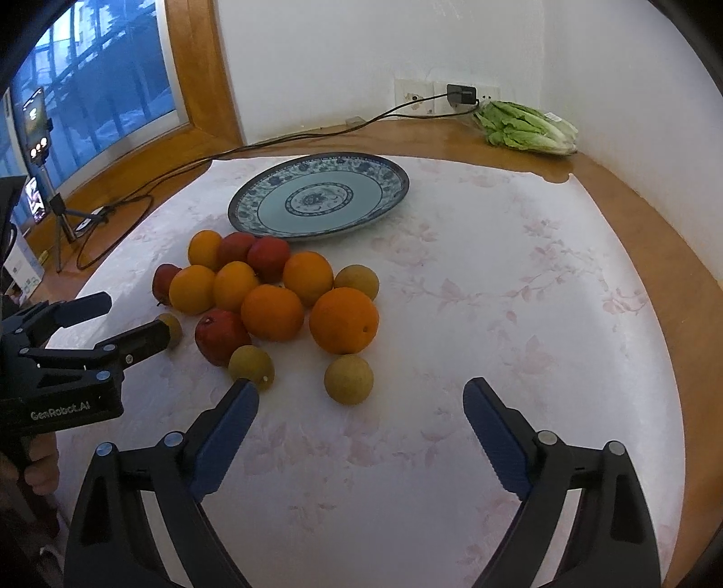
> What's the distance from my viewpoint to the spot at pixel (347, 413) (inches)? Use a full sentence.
From the viewpoint of this photo, the spot at pixel (347, 413) is 5.1 inches away.
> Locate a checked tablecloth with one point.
This image doesn't seem to have a checked tablecloth in it.
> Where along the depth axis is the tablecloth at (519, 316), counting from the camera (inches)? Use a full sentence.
From the viewpoint of this photo, the tablecloth at (519, 316) is 6.1 inches away.
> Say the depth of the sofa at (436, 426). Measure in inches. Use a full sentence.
I can't find the sofa in this picture.
